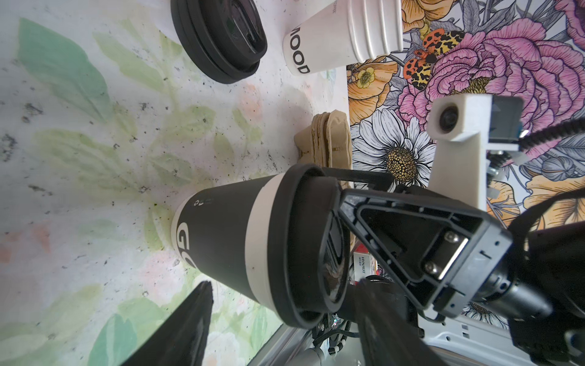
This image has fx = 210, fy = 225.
gripper pushed 59 centimetres where it points... still short of the white paper cup @ 354,31?
A. Yes B. No
B.
Up or down, in the image from the gripper's camera, to point the fingers at the white paper cup @ 354,31?
A. up B. down
A.
Which way should I jog the tool to line it up with the white paper cup @ 354,31, left or right?
A. left B. right
B.
